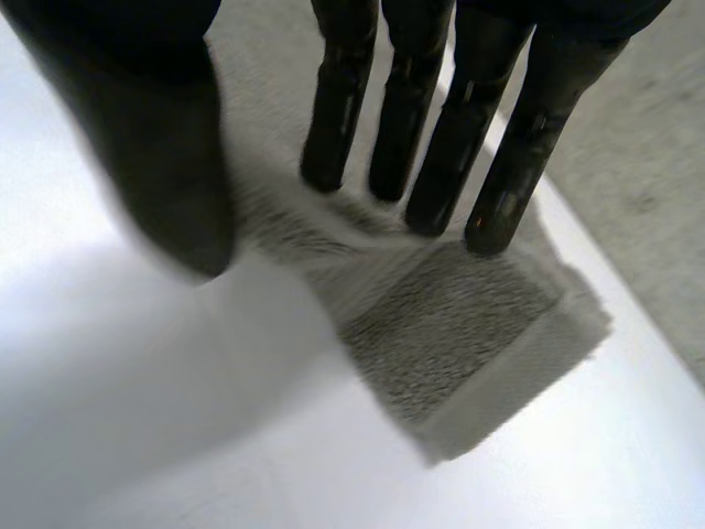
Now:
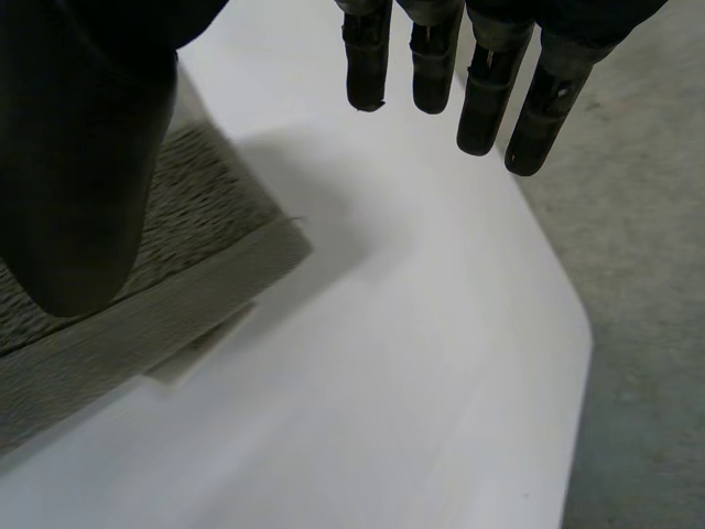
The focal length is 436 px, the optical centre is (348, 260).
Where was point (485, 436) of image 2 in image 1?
out of view
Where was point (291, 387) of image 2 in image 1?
out of view
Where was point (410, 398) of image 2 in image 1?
out of view
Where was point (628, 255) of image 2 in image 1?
out of view
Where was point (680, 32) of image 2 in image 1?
out of view
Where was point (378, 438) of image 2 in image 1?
out of view
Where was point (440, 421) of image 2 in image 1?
out of view
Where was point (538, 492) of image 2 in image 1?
out of view
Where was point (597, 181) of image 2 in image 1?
out of view
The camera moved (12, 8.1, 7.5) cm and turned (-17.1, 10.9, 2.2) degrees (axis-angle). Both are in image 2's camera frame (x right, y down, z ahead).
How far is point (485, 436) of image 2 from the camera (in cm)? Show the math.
In image 1: out of view, so can't triangulate
Depth ≈ 27.8 cm
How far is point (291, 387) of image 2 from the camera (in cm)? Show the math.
In image 1: out of view, so can't triangulate
Depth ≈ 18.6 cm
